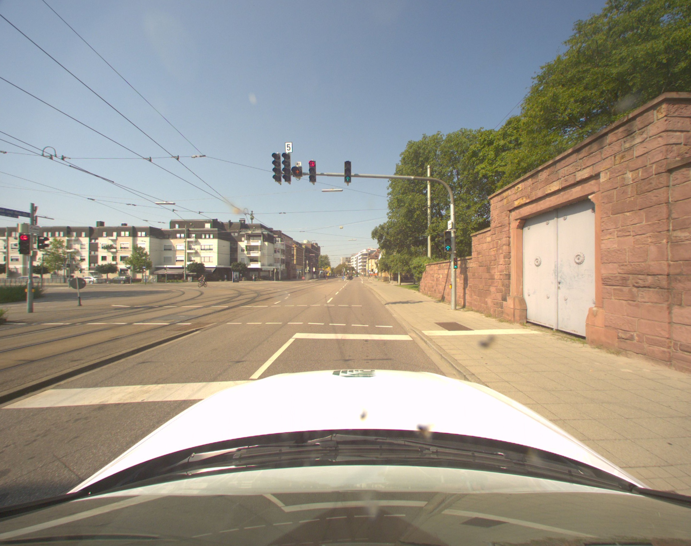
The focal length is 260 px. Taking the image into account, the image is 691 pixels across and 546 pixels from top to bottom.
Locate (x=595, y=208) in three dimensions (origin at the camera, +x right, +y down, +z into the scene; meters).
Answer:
(4.63, -1.18, 4.89)

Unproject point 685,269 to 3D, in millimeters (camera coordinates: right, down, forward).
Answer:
(4565, -27, 3521)

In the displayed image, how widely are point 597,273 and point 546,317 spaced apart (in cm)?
200

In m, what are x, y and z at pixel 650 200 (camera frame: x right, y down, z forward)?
(4.50, -1.05, 3.88)

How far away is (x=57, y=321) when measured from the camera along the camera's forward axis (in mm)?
9075

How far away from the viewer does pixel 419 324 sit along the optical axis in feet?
25.0

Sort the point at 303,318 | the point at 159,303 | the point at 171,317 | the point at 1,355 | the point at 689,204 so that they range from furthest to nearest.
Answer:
the point at 159,303
the point at 171,317
the point at 303,318
the point at 1,355
the point at 689,204

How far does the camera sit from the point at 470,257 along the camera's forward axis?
10219 mm

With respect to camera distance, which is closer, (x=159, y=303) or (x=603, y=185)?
(x=603, y=185)

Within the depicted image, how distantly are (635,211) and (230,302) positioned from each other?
16005 mm

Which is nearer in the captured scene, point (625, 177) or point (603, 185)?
point (625, 177)

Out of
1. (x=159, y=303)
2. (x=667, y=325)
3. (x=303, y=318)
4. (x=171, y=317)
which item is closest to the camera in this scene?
(x=667, y=325)

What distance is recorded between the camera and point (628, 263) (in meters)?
4.20

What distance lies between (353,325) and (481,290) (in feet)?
16.4

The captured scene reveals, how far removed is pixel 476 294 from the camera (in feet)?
31.9

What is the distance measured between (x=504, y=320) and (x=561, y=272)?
2183 millimetres

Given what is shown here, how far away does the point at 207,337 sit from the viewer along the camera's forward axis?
6557mm

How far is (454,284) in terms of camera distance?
477 inches

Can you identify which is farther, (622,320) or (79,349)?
(79,349)

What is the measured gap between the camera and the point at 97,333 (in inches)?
280

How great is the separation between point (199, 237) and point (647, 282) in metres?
71.0

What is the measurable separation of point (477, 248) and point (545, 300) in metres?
3.50

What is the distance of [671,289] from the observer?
12.1 feet
